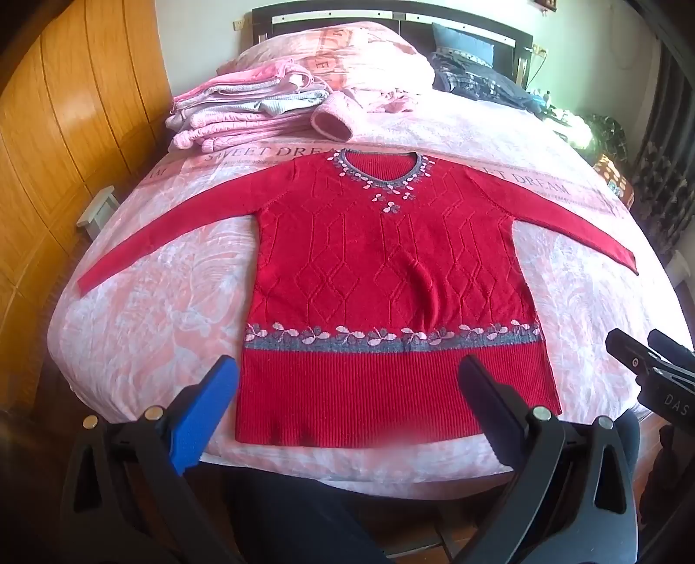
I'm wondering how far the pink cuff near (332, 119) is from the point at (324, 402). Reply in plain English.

The distance separating the point at (324, 402) and the pink cuff near (332, 119) is roughly 0.604 metres.

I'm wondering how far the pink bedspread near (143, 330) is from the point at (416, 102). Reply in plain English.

The distance separating the point at (416, 102) and the pink bedspread near (143, 330) is roughly 1.027 metres.

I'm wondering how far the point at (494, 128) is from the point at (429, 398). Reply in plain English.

The distance separating the point at (429, 398) and the point at (494, 128) is roughly 0.967 metres.

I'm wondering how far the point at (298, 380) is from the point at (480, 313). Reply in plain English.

The distance separating the point at (480, 313) and the point at (298, 380) is roughly 0.242 metres.

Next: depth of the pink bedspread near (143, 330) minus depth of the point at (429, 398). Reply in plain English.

The depth offset of the pink bedspread near (143, 330) relative to the point at (429, 398) is 0.041 metres.

